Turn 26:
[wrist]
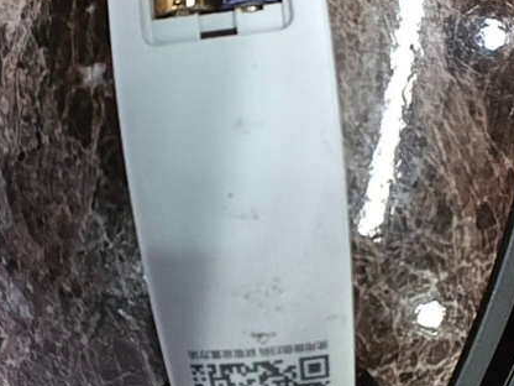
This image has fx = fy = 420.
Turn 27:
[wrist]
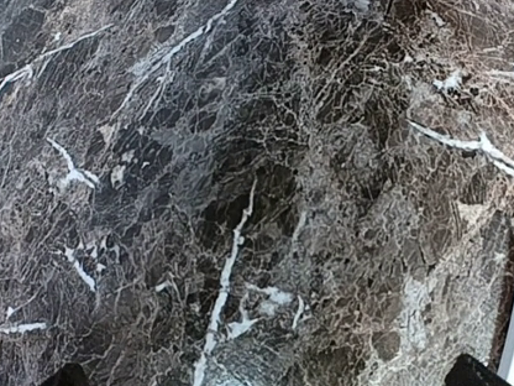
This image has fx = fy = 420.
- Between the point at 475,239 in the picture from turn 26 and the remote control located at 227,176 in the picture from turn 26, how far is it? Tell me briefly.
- I get 61 mm.
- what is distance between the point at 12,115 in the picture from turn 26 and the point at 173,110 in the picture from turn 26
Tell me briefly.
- About 49 mm, straight-line.
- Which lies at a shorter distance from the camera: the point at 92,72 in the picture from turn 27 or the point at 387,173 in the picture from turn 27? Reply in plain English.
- The point at 387,173 in the picture from turn 27, it seems.
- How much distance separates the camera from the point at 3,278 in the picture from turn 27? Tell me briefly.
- Depth: 293 mm.
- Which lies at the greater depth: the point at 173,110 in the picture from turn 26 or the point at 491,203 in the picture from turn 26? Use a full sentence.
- The point at 491,203 in the picture from turn 26 is deeper.
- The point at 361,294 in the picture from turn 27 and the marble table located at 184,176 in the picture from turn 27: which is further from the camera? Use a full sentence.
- The marble table located at 184,176 in the picture from turn 27 is the more distant one.
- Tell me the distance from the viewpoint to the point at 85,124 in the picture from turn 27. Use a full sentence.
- The point at 85,124 in the picture from turn 27 sits about 299 mm away.
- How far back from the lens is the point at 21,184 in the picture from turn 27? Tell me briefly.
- About 307 mm.
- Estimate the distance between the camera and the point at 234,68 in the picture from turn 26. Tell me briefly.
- Roughly 62 mm.
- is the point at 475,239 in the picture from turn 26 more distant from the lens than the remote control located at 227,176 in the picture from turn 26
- Yep.
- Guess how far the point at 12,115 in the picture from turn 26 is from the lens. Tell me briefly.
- Somewhere near 86 mm.
